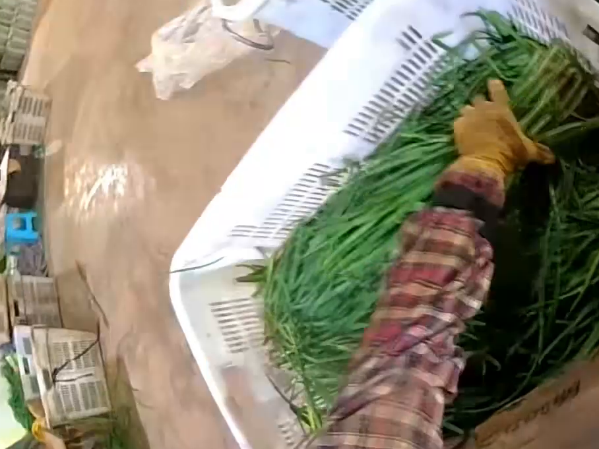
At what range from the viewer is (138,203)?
4.599 feet

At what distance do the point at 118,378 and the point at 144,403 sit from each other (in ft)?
0.693

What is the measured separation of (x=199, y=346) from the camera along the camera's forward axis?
1.955 ft

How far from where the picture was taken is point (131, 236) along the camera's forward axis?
144.1 cm

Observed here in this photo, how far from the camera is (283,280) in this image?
0.650m

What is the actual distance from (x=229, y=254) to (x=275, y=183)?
13.8 cm

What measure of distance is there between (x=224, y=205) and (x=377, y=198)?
0.704ft

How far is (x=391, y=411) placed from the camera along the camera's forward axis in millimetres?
230

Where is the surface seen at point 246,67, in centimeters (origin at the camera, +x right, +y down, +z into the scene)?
(-15.1, -42.0, 103.6)

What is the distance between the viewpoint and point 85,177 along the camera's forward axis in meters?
1.767

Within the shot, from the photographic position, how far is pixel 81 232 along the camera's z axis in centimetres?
178.0

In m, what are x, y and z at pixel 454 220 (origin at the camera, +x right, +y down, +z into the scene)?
(0.126, -0.002, 0.316)

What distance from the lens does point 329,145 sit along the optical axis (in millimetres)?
565

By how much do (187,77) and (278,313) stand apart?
817mm

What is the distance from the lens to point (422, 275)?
11.77 inches

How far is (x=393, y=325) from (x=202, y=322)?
41.6 cm

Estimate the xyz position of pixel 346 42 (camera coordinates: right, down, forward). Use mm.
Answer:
(52, -210, 434)
